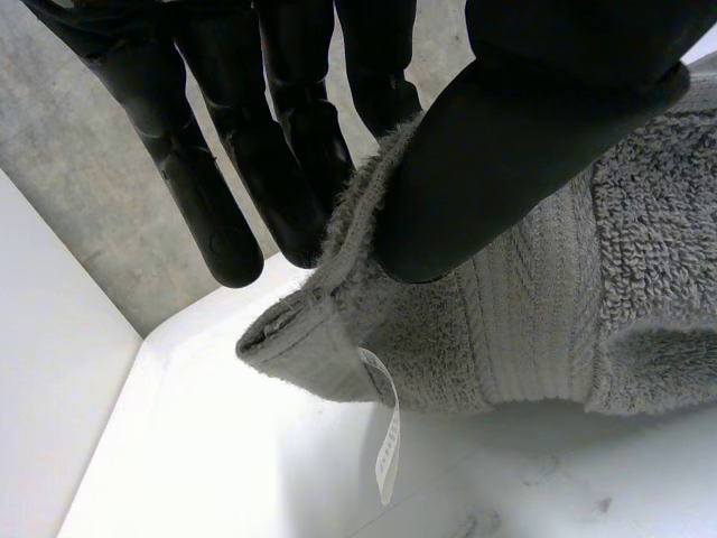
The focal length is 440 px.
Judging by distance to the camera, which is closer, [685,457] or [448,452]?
[685,457]

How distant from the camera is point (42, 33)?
1.808 feet

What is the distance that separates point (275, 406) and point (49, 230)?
19.01 inches

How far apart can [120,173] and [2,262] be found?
0.20m

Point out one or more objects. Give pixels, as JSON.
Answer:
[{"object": "white tag", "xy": [387, 443]}]

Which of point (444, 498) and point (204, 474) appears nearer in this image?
point (444, 498)

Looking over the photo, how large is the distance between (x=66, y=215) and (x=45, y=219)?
0.03 meters

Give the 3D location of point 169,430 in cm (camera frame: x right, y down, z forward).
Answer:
(-16.0, 13.3, 36.8)

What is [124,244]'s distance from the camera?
64.3 cm

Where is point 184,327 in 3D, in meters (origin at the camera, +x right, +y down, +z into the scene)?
(-0.240, 0.076, 0.602)

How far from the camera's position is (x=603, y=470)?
168 millimetres

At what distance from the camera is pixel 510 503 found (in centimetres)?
17.4

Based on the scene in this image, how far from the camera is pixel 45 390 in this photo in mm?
415

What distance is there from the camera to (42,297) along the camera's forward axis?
49.5cm

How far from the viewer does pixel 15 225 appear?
0.53m

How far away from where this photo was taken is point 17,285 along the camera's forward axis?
18.48 inches

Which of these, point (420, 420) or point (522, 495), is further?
point (420, 420)

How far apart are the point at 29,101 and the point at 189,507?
22.44 inches
